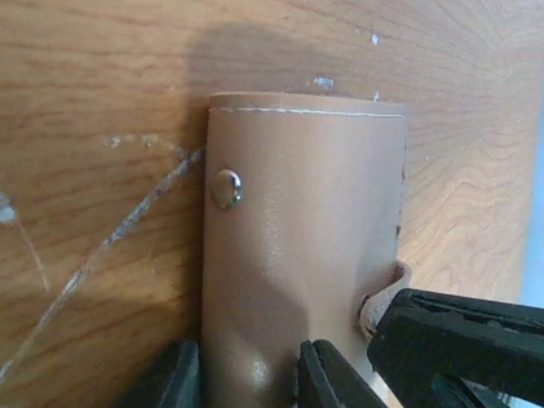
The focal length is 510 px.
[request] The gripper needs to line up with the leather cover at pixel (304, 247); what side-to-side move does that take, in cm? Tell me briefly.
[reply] Approximately 1.0cm to the right.
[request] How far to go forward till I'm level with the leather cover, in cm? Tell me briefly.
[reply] Roughly 0.5cm.
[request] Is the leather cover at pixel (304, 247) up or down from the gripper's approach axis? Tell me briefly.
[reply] Move up.
